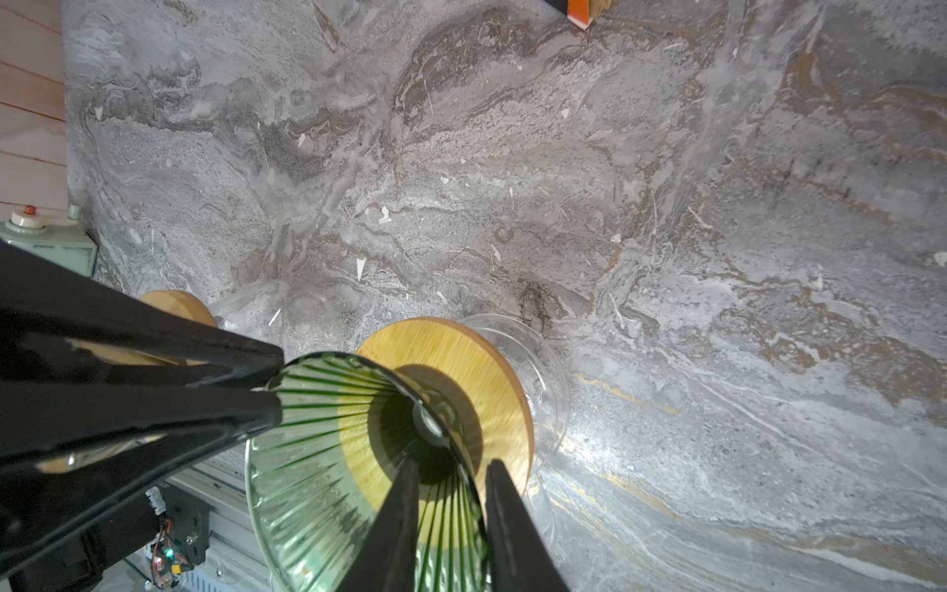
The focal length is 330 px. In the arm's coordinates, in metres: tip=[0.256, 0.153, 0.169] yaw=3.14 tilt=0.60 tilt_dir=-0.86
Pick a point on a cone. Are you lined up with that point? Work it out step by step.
Cone: at (316, 462)
Spot straight below the gripper: (487, 425)
Gap right in the picture ≈ -0.067 m
Gap up in the picture ≈ -0.018 m
Picture right, in the arm's axes = (cos(yaw), sin(yaw)) = (cos(3.14), sin(3.14)) = (-1.000, 0.002)
Picture up, in the arm's axes = (-sin(yaw), cos(yaw)) = (-0.002, -1.000)
Move = gap right × picture right + gap up × picture up = -0.067 × (-1.000, 0.002) + (-0.018) × (-0.002, -1.000) = (0.067, 0.018) m
Target = tip + move = (0.256, 0.153) + (0.067, 0.018) = (0.323, 0.171) m
Distance to move = √(0.067² + 0.018²) = 0.069 m
Lined up (within 0.02 m)? 0.069 ≥ 0.02, so no
